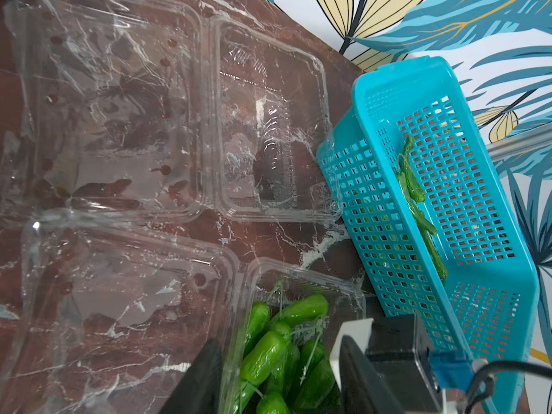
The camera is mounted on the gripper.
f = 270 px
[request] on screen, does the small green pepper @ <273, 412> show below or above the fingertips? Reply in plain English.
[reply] The small green pepper @ <273, 412> appears below the fingertips in the picture.
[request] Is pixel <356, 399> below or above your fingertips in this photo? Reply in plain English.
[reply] Pixel <356, 399> appears below the fingertips in the photo.
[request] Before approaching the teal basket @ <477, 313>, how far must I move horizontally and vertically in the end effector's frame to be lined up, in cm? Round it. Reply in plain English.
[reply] To line the gripper up with the teal basket @ <477, 313> in its own frame, it should move 28 cm to the right and 22 cm down.
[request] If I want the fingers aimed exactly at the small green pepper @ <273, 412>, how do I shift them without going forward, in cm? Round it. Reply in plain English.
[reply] Move the gripper 0 cm to the left and 13 cm down.
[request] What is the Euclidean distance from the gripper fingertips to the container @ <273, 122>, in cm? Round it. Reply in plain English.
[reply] The container @ <273, 122> is 26 cm away.
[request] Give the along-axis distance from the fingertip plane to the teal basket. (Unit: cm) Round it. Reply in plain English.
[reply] I'd say 21 cm.
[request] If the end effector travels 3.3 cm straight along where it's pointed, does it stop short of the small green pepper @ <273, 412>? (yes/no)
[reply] yes
